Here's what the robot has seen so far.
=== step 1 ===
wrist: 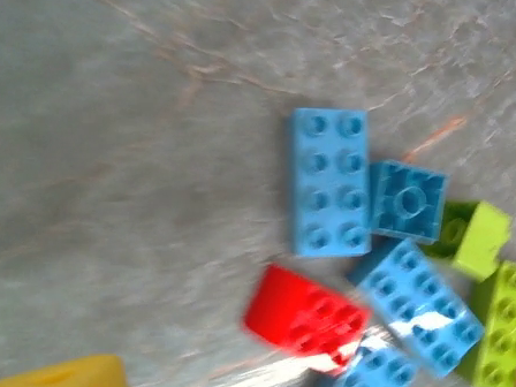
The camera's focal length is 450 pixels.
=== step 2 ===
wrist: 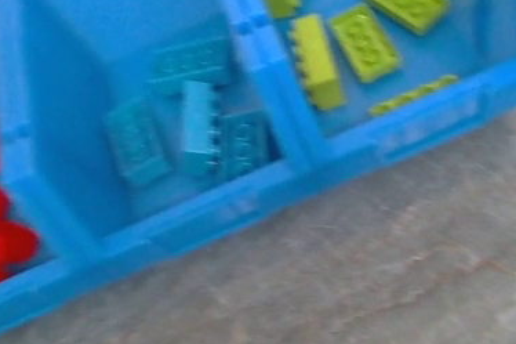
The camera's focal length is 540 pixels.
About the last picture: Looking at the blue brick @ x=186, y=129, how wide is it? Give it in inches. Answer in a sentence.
To fit around the blue brick @ x=186, y=129, the fingers should spread 1.0 inches.
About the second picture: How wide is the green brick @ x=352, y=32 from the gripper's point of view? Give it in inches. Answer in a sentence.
For the green brick @ x=352, y=32, the width is 1.3 inches.
